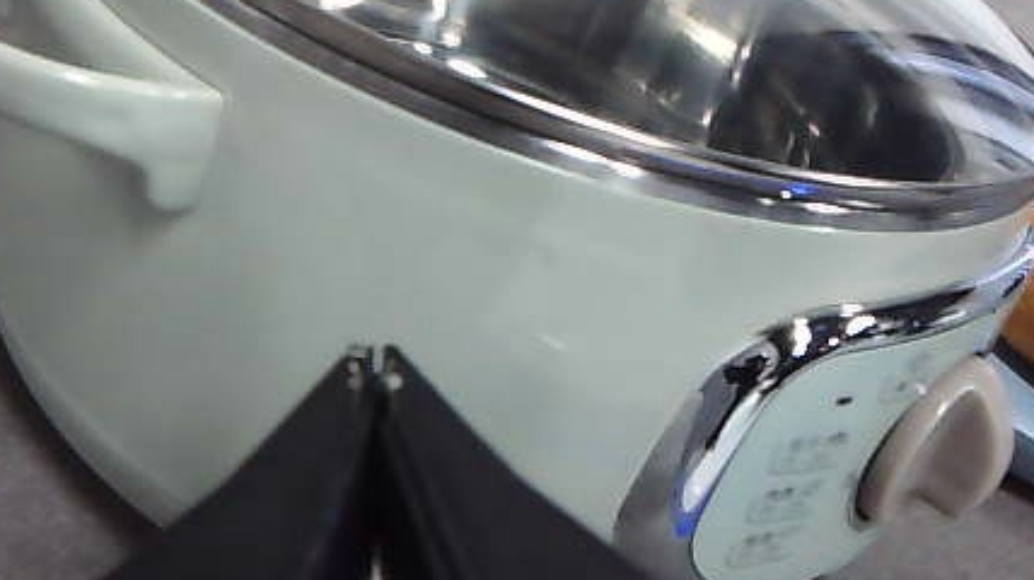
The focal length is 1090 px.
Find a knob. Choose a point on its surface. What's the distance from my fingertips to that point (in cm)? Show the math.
Where the fingertips would meet: pixel (372, 382), depth: about 13.3 cm
Knob: pixel (943, 455), depth: about 23.4 cm
Ahead = object depth - fingertip depth = 23.4 - 13.3 = 10.1 cm
Right of the fingertips: about 12.1 cm
Down from the fingertips: about 3.6 cm
Distance = sqrt(ahead^2 + right^2 + down^2) = sqrt(10.1^2 + 12.1^2 + 3.6^2) = 16.2 cm
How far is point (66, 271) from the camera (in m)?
0.228
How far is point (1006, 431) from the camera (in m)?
0.233
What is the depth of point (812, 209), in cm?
18.2
